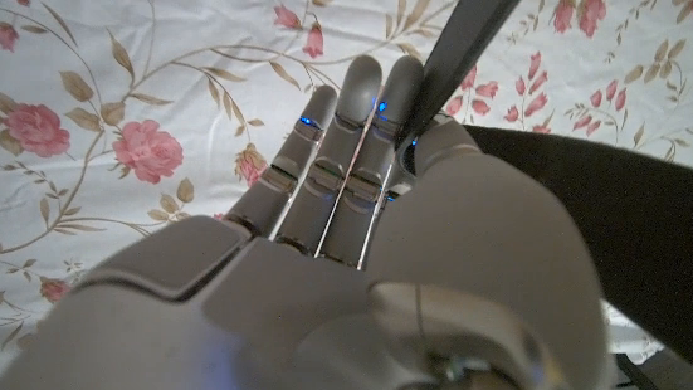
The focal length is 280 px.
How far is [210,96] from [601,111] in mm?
451

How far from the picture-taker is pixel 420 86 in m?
0.115

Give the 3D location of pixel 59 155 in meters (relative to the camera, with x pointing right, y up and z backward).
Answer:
(-0.277, 0.035, -0.271)

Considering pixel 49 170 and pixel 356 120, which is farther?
pixel 49 170

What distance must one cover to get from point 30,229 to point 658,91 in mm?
744

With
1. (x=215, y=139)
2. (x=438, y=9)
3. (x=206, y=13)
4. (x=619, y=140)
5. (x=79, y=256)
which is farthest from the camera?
(x=619, y=140)

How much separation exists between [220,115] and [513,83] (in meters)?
0.311

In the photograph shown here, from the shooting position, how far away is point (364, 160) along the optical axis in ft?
0.360

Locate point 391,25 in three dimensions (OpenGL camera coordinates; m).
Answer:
(0.042, 0.145, -0.260)

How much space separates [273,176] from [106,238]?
0.335 meters

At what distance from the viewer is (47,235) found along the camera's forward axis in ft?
1.020

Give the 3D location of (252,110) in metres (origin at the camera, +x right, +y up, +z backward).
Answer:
(-0.094, 0.078, -0.278)

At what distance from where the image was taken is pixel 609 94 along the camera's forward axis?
1.098 ft

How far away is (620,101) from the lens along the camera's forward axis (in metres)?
0.342

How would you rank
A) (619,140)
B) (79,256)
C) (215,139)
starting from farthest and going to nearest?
(619,140) > (79,256) > (215,139)

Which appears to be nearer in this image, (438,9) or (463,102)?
(438,9)

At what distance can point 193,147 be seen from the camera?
28.7 centimetres

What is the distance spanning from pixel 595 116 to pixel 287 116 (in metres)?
0.375

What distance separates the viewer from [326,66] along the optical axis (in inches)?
10.55

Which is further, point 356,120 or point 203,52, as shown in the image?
point 203,52

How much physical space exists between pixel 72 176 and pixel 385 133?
34.0cm

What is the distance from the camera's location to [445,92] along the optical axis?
9.4 centimetres

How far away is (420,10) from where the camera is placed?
0.257 metres
